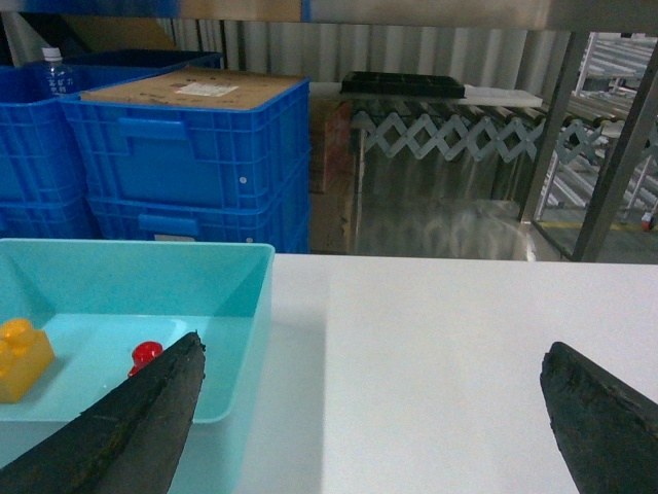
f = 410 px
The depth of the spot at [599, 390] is 8.1 cm.
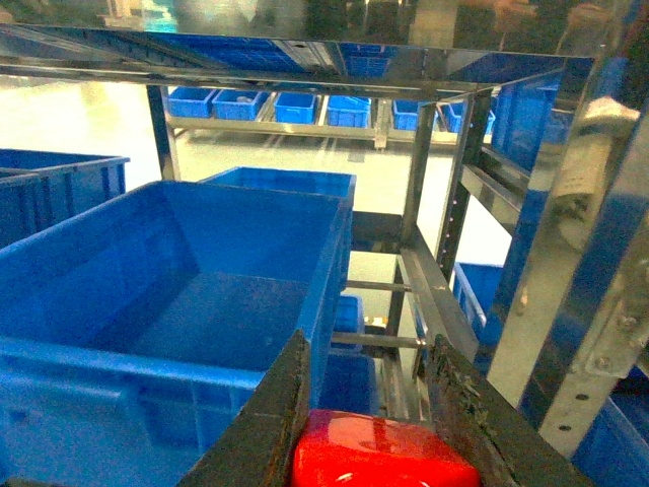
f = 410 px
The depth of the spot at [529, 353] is 34.0 cm.
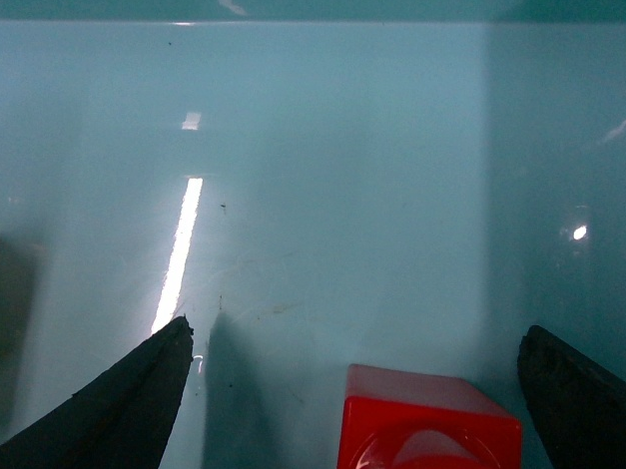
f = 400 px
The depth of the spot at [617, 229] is 10.7 cm.
